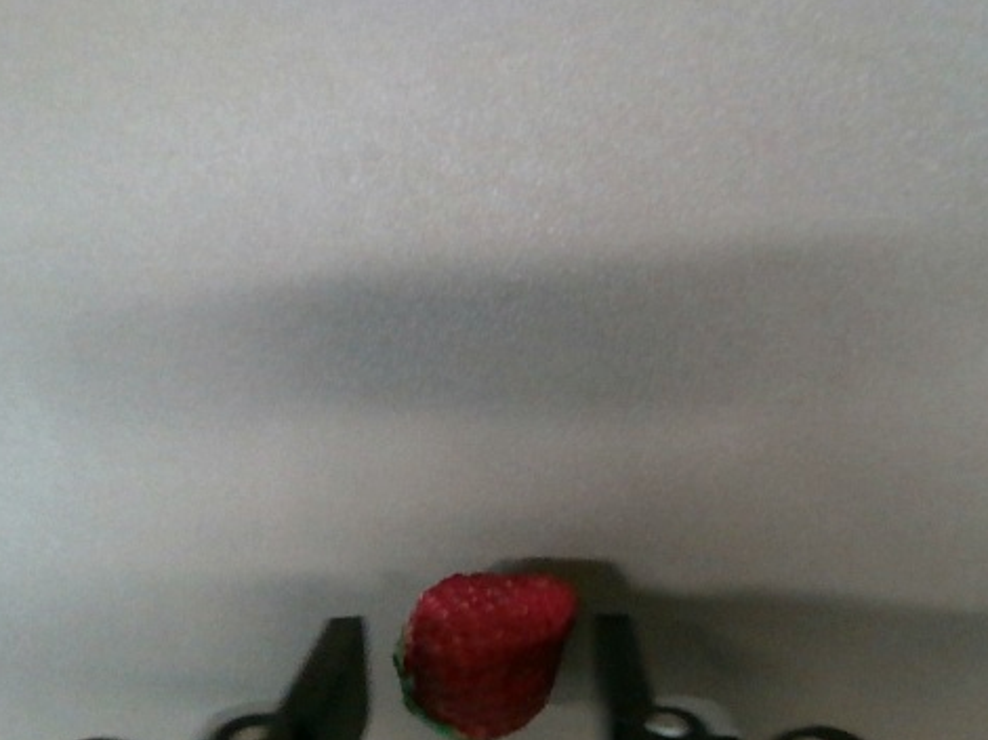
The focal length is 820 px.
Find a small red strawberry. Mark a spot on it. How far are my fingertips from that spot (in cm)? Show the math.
Where the fingertips would meet: at (479, 661), depth ≈ 16.4 cm
Small red strawberry: at (482, 635), depth ≈ 14.4 cm
Forward = object depth − fingertip depth = 14.4 − 16.4 = -2.0 cm
Right of the fingertips ≈ 0.2 cm
Down from the fingertips ≈ -1.2 cm
Straight-line distance = √(forward² + right² + down²) = √((-2.0)² + 0.2² + (-1.2)²) = 2.3 cm
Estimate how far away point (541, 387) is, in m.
0.16
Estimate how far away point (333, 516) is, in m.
0.19
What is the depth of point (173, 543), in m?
0.21
